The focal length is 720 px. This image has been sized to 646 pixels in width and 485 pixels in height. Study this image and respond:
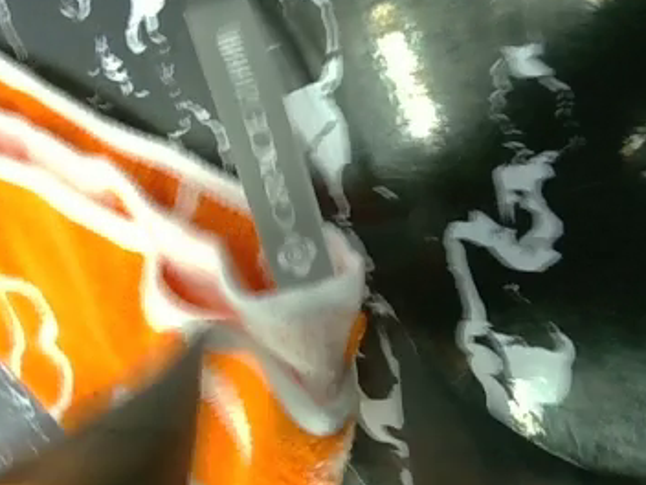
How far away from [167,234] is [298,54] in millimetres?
55

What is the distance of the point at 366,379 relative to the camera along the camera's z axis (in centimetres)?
17.2

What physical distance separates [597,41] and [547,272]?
0.134 feet

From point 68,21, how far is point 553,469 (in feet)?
0.50

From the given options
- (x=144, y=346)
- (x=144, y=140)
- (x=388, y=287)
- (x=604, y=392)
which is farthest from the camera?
(x=144, y=346)

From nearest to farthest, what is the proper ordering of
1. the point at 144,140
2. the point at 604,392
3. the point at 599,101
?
the point at 599,101
the point at 604,392
the point at 144,140

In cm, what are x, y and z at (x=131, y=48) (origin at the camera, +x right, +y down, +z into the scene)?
(-4.4, -4.4, 16.3)

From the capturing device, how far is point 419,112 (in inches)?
4.79

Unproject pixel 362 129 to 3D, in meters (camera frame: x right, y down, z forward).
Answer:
(0.007, -0.021, 0.132)

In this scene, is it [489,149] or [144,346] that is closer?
[489,149]

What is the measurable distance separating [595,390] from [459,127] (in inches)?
2.09

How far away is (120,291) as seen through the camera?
0.19 meters

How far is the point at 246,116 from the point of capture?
138 millimetres

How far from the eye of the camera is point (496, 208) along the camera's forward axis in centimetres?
12.2

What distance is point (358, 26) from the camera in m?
0.12

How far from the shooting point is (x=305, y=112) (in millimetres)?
139

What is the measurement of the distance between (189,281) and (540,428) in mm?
81

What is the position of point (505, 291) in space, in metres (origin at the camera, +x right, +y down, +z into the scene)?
(0.033, 0.009, 0.130)

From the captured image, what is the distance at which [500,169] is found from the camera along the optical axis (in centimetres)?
11.8

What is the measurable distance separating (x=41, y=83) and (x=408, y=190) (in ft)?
0.38

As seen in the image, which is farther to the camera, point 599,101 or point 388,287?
point 388,287

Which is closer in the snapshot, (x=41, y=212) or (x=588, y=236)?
(x=588, y=236)

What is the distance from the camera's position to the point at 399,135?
0.416 ft
